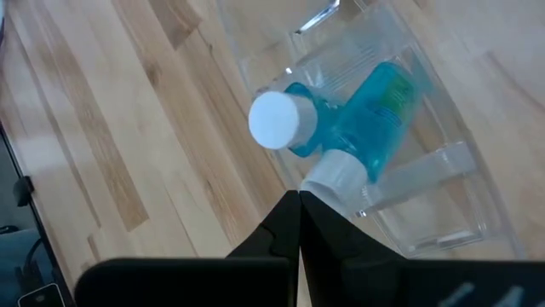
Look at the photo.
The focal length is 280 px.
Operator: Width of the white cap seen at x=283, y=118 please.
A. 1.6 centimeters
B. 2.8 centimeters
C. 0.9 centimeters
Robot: B.
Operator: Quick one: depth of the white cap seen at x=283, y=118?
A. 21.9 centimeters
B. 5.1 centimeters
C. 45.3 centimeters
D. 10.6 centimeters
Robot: D.
